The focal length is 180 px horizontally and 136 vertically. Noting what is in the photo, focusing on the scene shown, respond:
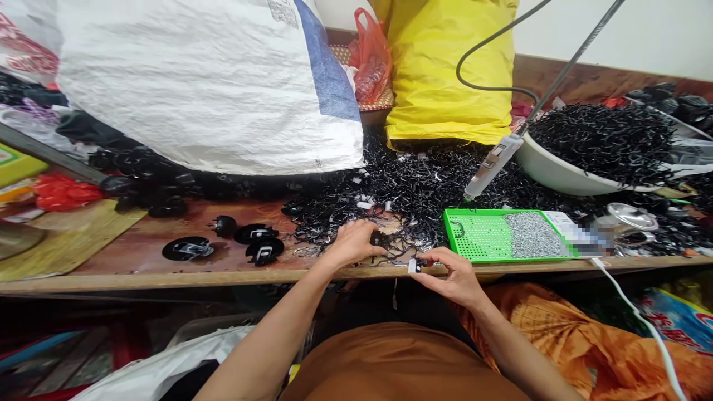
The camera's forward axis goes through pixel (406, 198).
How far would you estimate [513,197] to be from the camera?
1.624ft

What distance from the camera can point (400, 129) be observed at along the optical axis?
46.5 cm

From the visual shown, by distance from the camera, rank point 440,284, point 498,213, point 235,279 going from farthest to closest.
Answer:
point 498,213
point 235,279
point 440,284

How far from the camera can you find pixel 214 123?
27.6 cm

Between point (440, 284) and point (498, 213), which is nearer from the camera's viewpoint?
point (440, 284)

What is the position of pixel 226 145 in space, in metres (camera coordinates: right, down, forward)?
(-0.285, -0.112, 0.281)

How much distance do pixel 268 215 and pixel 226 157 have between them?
16.0cm

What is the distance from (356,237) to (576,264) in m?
0.447

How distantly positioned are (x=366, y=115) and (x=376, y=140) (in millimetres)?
145

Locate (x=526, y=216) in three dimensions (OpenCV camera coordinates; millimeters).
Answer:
(282, 57, 414)

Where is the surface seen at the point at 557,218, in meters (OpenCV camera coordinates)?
(0.360, 0.062, 0.420)

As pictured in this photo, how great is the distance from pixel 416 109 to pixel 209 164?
1.541ft

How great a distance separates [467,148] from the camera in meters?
0.480

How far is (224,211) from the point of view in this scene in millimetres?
377

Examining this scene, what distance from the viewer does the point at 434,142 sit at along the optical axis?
49.2 cm

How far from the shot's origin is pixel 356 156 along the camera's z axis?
366 millimetres

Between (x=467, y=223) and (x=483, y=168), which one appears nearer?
(x=483, y=168)

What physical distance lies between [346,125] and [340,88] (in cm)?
9.4

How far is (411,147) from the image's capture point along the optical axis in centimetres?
49.6

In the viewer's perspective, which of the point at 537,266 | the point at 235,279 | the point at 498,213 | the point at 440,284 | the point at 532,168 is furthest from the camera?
the point at 532,168

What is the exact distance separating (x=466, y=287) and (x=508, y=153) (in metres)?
0.260

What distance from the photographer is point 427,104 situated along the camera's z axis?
0.465 meters

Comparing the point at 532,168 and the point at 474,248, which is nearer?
the point at 474,248
